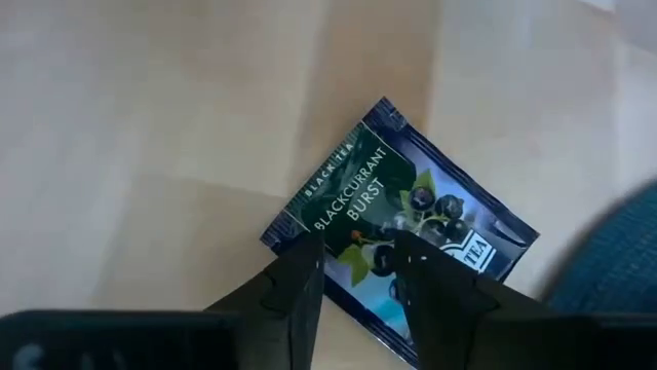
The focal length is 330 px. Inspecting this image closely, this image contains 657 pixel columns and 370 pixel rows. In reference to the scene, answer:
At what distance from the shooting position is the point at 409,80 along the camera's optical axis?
124mm

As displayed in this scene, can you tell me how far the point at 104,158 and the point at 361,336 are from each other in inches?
3.80

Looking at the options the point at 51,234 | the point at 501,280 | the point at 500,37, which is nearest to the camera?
the point at 51,234

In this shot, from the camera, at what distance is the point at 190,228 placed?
10.1cm

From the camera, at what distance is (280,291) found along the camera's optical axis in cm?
6.6

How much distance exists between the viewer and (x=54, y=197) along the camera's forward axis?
0.09 m

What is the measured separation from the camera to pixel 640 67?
14.9cm

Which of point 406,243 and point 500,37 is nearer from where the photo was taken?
point 406,243

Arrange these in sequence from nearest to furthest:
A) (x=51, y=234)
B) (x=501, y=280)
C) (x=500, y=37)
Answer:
(x=51, y=234), (x=501, y=280), (x=500, y=37)

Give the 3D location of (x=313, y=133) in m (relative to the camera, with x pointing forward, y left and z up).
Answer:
(0.114, 0.006, 0.019)

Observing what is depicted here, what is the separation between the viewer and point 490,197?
11.9 cm

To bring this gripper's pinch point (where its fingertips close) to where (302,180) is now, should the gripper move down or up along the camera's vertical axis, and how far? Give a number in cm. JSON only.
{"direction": "up", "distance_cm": 2.2}

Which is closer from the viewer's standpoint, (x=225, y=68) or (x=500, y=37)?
(x=225, y=68)

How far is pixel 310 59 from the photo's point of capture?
0.385 feet

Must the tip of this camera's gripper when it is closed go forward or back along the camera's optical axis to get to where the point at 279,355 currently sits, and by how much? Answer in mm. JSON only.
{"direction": "back", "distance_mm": 54}

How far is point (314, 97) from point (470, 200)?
66 millimetres

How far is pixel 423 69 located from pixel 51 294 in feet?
0.46

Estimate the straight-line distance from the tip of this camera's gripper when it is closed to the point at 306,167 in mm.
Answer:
32

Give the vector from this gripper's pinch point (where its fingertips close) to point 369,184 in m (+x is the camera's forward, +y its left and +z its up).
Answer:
(0.001, -0.002, 0.021)

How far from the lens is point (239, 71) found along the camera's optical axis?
11.1 centimetres

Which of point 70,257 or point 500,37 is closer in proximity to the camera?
point 70,257

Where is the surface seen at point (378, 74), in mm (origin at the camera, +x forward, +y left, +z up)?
(122, -17, 42)

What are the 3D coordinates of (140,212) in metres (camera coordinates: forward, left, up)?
(0.098, 0.057, -0.007)

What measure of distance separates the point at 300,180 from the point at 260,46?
4.8cm

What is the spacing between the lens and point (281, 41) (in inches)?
4.57

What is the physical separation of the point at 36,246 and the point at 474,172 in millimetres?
141

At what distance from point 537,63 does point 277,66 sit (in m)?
0.11
